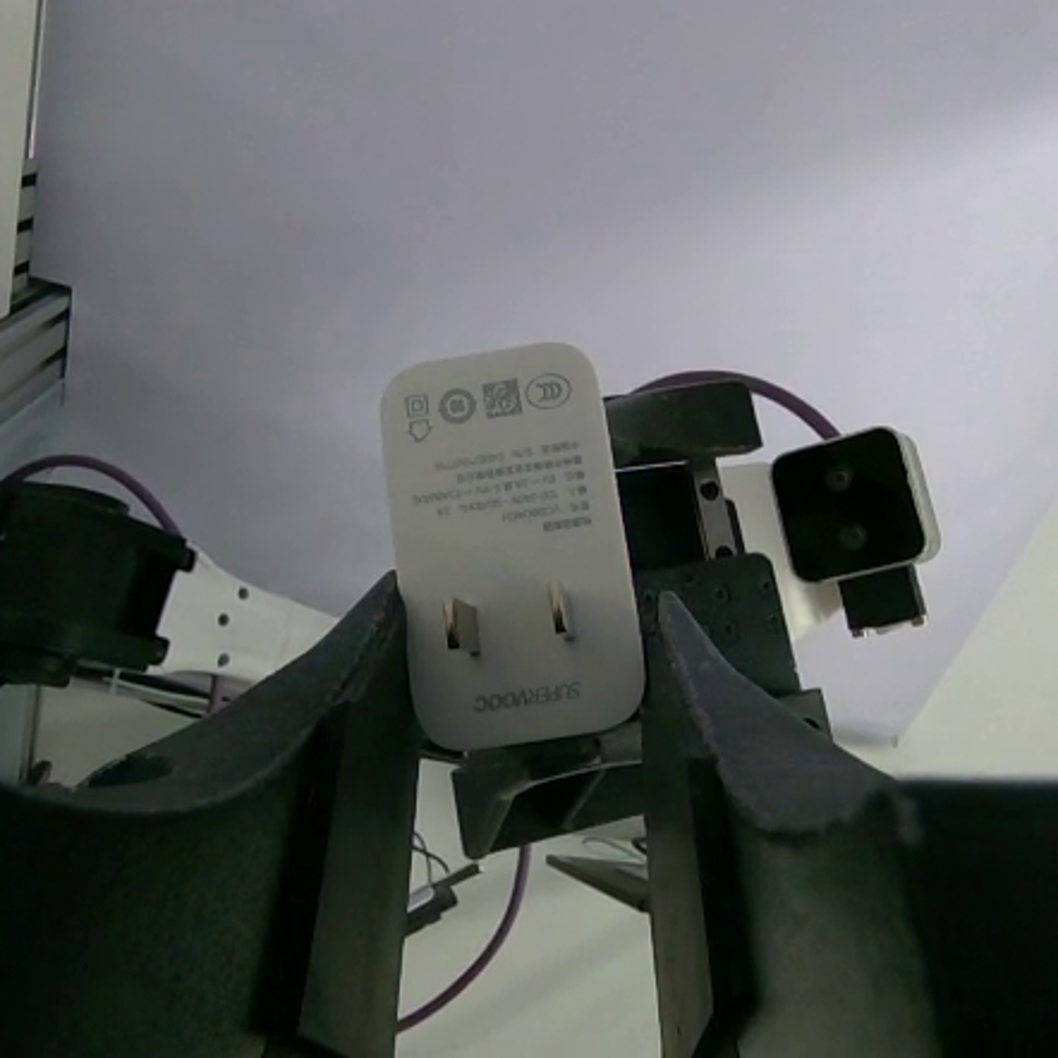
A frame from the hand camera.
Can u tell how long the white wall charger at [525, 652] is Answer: 54 mm
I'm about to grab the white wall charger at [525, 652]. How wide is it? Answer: 31 mm
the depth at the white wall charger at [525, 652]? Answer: 126 mm
